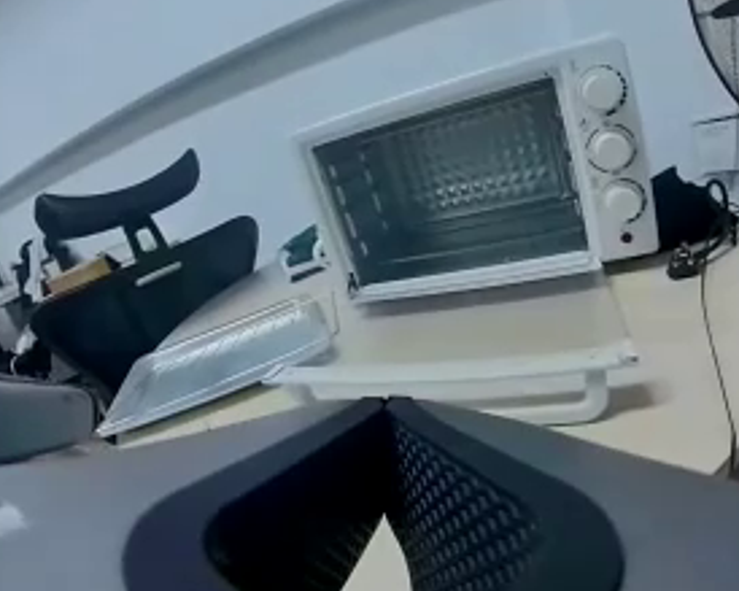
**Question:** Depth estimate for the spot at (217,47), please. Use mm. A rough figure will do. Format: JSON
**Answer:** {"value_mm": 1432}

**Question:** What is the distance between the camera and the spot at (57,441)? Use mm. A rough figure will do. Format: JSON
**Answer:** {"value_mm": 158}

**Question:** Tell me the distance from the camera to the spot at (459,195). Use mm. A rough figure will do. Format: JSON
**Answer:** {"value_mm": 702}

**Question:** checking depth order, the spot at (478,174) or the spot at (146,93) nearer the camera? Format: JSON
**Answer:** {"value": "spot at (478,174)"}

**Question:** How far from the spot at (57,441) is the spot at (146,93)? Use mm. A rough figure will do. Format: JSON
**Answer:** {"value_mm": 2002}

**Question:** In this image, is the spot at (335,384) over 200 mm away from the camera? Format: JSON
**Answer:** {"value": true}

